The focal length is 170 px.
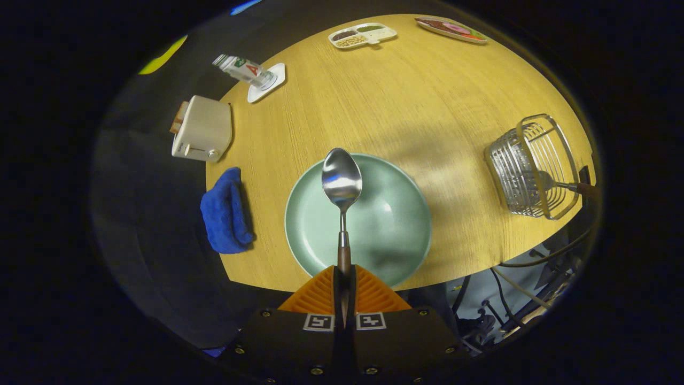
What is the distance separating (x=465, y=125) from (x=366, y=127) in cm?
14.8

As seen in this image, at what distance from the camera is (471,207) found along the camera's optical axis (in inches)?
6.81

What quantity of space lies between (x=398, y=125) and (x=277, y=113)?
26.0 centimetres

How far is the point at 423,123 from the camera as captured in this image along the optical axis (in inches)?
8.02

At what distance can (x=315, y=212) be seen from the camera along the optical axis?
24.8cm

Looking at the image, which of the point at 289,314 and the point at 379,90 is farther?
the point at 379,90

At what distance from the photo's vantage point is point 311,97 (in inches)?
11.09

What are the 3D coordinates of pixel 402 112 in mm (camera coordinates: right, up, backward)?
(82, 140, -216)

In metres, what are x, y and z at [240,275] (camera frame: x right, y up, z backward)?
(-0.280, -0.244, -0.340)

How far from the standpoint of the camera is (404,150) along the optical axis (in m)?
0.214

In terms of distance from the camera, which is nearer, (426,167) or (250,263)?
(426,167)

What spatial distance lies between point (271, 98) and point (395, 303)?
0.478 meters

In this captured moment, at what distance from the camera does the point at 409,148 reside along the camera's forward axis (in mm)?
211

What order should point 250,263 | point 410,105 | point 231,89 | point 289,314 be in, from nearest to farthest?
point 289,314
point 410,105
point 250,263
point 231,89

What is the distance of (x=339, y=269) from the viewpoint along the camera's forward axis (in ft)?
0.431

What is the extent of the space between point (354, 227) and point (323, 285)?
130mm

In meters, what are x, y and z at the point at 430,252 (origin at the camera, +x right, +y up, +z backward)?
(0.108, -0.085, -0.191)

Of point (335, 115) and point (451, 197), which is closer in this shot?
point (451, 197)

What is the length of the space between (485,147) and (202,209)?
52.3 centimetres

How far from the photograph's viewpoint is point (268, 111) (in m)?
0.325

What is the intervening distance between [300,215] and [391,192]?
0.136m

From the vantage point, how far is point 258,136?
32.8cm

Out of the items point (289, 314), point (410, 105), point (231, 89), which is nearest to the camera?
point (289, 314)
